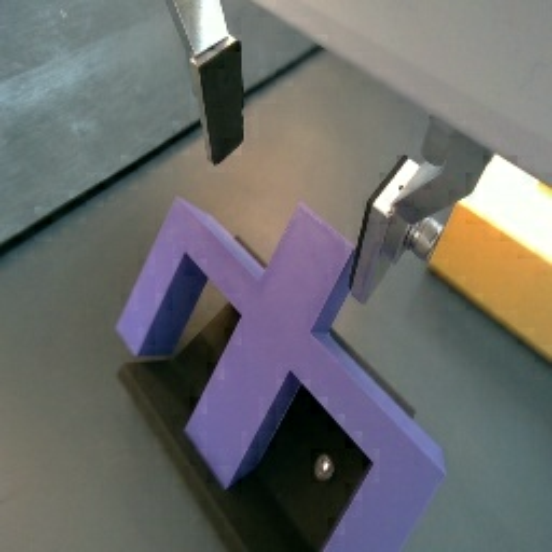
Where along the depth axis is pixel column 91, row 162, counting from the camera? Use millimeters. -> Judging by eye, pixel column 91, row 162 is 278 mm from the camera.
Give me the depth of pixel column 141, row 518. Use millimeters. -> The camera is separated from pixel column 141, row 518 by 172 mm.
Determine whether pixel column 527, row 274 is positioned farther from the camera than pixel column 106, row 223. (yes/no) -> no
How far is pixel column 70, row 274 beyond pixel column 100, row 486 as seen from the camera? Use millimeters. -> Taking pixel column 100, row 486 as the reference, pixel column 70, row 274 is farther away by 66 mm.
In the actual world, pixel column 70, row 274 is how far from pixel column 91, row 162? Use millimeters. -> Straight-line distance, pixel column 70, row 274 to pixel column 91, row 162: 78 mm.
